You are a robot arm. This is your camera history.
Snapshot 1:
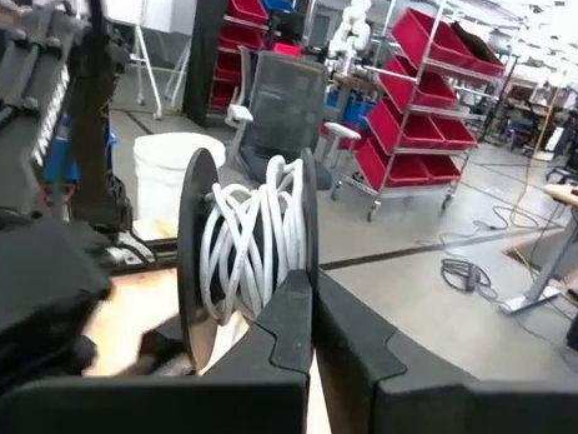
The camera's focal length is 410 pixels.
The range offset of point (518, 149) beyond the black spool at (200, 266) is 5.2 m.
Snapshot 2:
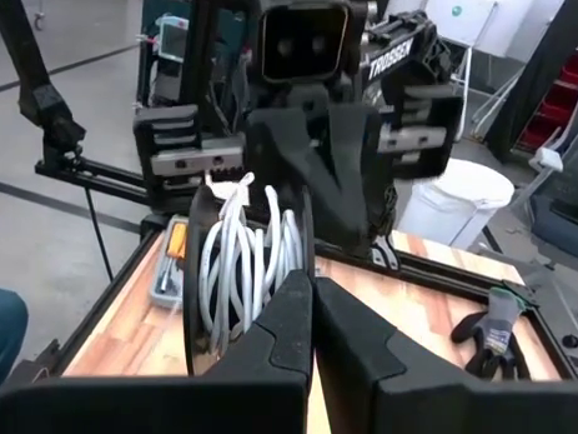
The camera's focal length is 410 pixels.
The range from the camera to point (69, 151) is 0.7 m.
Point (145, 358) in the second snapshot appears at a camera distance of 0.5 m.
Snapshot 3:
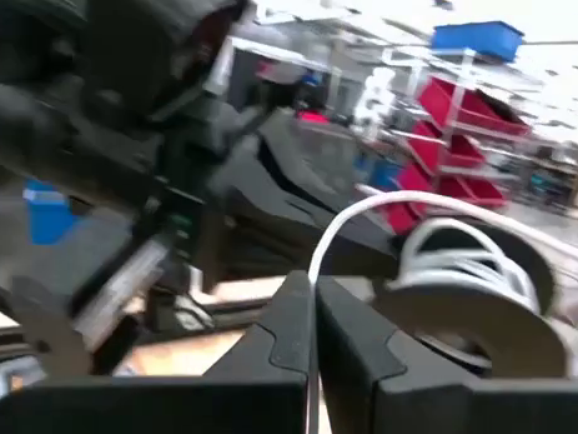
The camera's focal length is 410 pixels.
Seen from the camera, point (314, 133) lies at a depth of 2.4 m.
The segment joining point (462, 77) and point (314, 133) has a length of 1.3 m.
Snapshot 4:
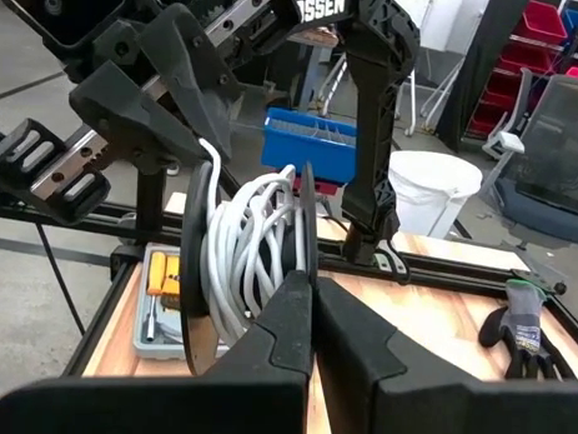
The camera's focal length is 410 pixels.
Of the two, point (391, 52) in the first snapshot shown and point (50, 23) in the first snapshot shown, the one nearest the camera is point (50, 23) in the first snapshot shown.
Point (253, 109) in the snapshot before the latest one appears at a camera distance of 0.2 m.
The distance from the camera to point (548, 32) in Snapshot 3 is 4.0 m.
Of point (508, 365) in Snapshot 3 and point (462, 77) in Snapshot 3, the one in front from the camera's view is point (508, 365) in Snapshot 3.
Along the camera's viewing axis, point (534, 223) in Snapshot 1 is 4.1 m out.
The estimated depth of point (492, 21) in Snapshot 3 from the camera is 2.7 m.
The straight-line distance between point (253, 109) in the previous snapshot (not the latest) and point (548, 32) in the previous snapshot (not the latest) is 4.9 m.
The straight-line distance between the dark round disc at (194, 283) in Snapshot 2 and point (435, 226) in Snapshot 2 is 1.9 m.
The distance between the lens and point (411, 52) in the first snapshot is 2.9 m.
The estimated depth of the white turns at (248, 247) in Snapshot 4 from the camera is 0.1 m.
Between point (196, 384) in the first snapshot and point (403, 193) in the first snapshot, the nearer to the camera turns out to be point (196, 384) in the first snapshot.
